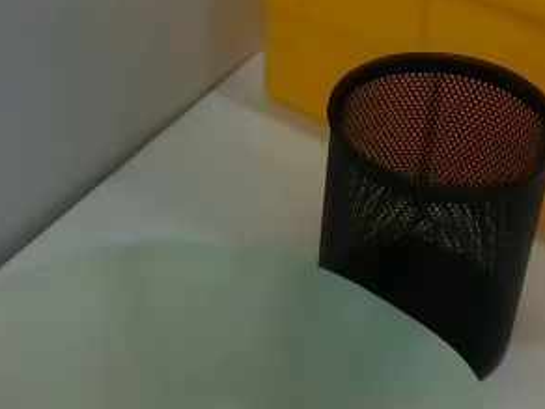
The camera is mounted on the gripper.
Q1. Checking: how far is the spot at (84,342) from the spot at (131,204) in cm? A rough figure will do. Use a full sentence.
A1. The real-world distance between the spot at (84,342) and the spot at (131,204) is approximately 12 cm.

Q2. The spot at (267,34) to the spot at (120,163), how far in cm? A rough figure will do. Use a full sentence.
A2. A straight line from the spot at (267,34) to the spot at (120,163) would be 10 cm long.

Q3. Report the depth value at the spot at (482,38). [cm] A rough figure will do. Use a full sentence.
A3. The spot at (482,38) lies at roughly 48 cm from the camera.

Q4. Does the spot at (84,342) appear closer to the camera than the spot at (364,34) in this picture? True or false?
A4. true

